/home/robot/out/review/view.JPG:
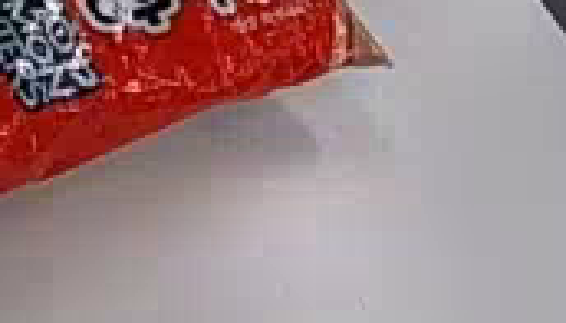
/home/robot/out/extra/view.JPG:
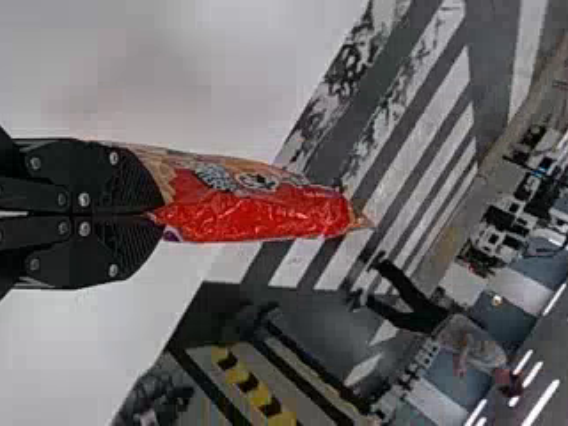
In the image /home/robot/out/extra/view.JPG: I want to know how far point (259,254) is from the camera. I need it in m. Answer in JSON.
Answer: {"estimate_m": 2.218}
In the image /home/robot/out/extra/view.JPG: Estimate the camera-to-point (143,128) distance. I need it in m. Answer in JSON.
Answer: {"estimate_m": 0.379}
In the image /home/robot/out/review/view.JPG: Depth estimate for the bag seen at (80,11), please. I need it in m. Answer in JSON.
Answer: {"estimate_m": 0.196}
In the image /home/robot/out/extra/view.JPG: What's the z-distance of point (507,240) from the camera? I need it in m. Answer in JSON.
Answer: {"estimate_m": 8.704}
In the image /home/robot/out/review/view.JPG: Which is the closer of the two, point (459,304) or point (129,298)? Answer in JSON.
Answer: {"estimate": "point (129,298)"}
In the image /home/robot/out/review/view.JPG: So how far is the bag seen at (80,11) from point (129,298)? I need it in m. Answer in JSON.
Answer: {"estimate_m": 0.085}
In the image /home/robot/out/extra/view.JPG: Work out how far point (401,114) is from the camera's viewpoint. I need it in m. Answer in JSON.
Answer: {"estimate_m": 2.719}
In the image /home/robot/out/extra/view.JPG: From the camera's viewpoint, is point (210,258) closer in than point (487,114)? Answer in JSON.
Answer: {"estimate": true}
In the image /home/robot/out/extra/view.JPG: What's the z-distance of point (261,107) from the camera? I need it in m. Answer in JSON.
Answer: {"estimate_m": 0.490}
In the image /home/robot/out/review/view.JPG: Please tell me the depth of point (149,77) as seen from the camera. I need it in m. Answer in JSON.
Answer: {"estimate_m": 0.203}
